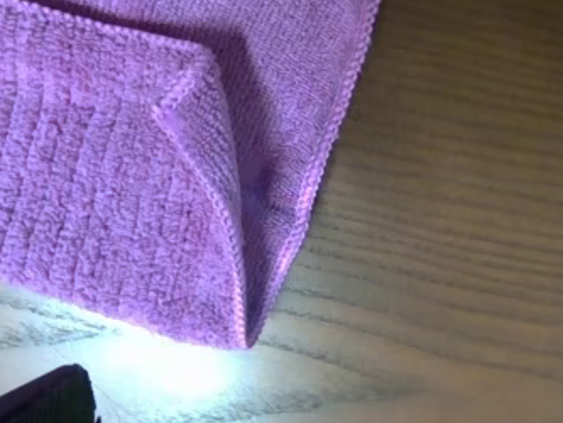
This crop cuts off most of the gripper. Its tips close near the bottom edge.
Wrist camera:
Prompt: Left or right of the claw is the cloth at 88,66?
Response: Left

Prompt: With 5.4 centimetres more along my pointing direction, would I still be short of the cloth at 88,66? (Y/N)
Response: Y

